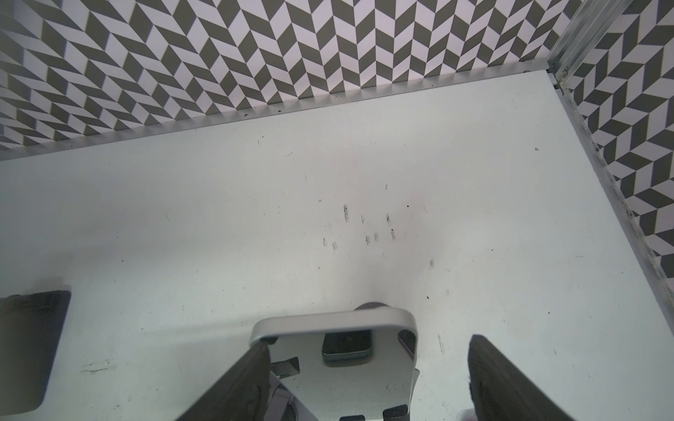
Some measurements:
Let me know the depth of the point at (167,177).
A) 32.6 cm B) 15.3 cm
A)
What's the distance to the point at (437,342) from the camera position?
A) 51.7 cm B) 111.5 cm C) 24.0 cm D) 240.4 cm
C)
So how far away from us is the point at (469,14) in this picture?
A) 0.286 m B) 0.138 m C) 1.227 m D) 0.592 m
A)
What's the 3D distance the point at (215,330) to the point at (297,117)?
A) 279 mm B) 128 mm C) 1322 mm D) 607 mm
A)
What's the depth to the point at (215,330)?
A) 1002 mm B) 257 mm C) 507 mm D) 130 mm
B)
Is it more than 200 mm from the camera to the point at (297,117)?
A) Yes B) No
A)
